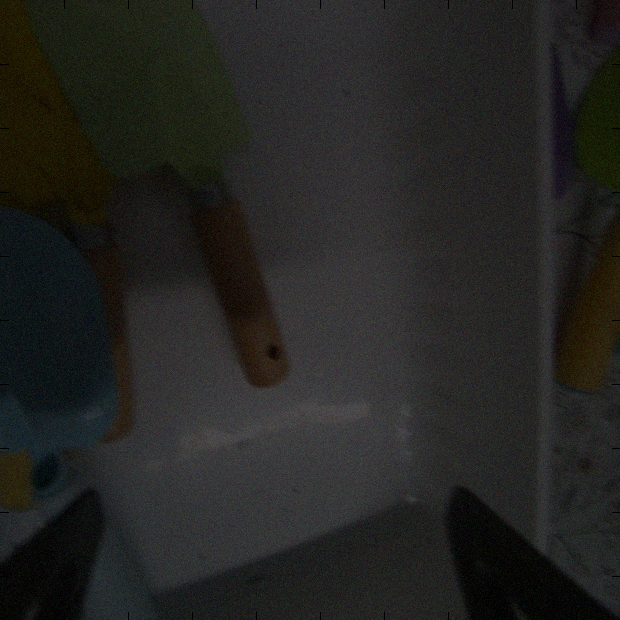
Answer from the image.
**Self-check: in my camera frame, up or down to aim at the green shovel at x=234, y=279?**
Up.

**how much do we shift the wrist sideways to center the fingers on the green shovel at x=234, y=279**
Left 1.6 cm.

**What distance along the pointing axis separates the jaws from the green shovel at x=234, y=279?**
7.2 cm.

